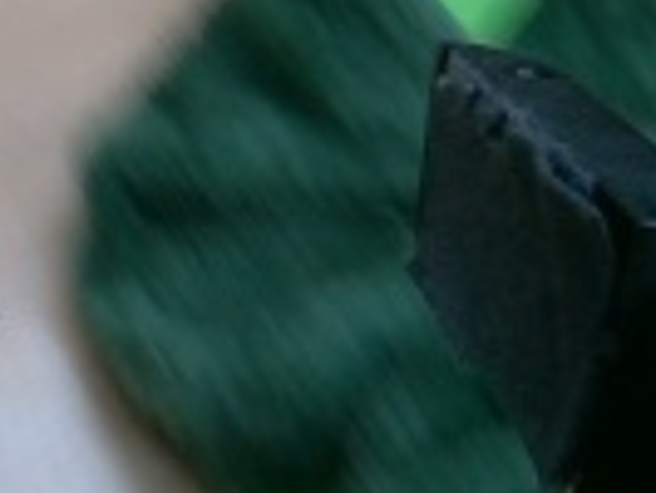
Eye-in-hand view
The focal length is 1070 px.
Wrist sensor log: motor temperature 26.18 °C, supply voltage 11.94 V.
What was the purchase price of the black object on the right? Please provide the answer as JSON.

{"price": null, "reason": "The price cannot be determined from the photo."}

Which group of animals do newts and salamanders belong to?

Amphibians

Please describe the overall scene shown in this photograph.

A blurred, dark green, soft-looking item fills much of the view, with a black angular object in front of it on the right. A small patch of bright green is visible near the top. The background on the left is a pale, out-of-focus surface.

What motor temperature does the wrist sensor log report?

The reported motor temperature is 26.18 °C.

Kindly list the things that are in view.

Dark green soft item, black angular object, bright green patch, pale surface

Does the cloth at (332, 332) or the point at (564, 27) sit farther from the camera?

point at (564, 27)

